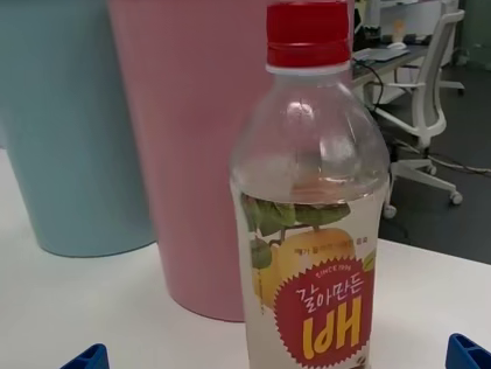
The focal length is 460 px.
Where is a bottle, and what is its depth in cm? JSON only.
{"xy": [308, 230], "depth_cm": 17.4}
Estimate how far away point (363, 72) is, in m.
1.874
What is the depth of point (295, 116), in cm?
16.9
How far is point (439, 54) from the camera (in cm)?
204.5
